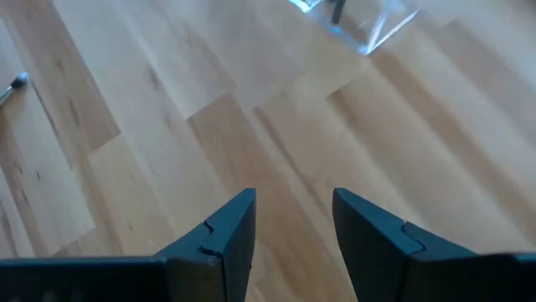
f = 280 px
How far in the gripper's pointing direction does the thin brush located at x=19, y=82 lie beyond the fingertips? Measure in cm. 12.1 cm
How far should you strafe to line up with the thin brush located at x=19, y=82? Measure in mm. 209 mm left
